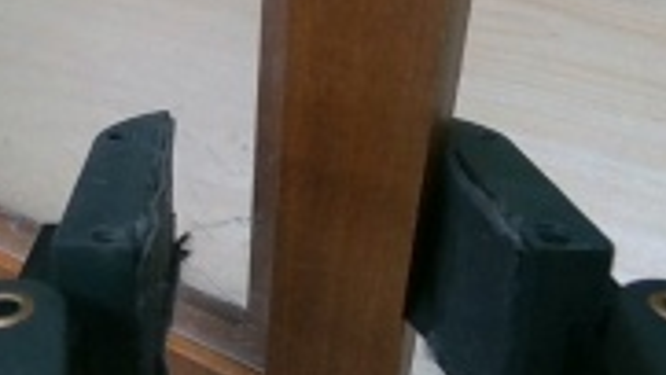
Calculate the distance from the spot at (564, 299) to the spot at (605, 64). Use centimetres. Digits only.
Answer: 16.3
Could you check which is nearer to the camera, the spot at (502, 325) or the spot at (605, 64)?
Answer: spot at (502, 325)
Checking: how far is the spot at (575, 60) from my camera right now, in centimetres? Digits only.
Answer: 22.5
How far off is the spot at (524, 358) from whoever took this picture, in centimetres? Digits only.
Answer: 7.8
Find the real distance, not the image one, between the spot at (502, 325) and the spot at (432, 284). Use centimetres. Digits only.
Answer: 1.4
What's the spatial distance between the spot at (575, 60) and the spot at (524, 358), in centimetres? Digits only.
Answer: 16.3
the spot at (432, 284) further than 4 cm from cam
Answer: yes
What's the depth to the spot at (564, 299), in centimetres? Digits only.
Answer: 7.6
